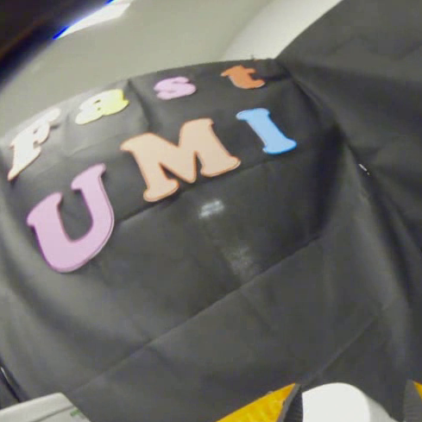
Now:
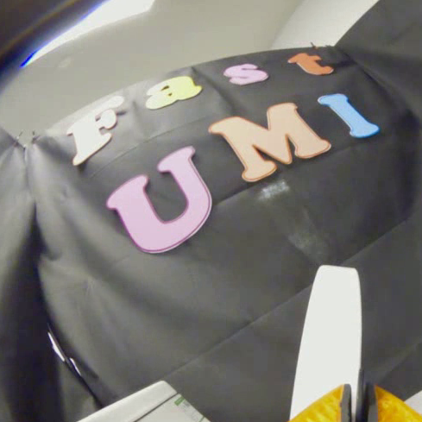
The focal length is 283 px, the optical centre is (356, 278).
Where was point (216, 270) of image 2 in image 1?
[118, 290]
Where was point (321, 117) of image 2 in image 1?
[236, 133]
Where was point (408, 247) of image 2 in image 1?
[313, 267]
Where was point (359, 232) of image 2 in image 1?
[263, 253]
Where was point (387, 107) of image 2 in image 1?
[311, 121]
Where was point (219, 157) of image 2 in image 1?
[127, 175]
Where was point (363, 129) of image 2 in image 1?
[279, 145]
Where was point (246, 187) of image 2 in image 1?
[149, 206]
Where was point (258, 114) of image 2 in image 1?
[172, 130]
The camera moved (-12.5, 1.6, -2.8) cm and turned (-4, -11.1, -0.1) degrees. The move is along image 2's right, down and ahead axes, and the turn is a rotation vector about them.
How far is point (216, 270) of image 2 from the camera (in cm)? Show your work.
In image 1: (118, 290)
Lens distortion: too large to triangulate
Estimated depth ≈ 63.6 cm
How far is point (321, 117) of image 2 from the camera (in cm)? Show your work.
In image 1: (236, 133)
Lens distortion: too large to triangulate
Estimated depth ≈ 85.0 cm
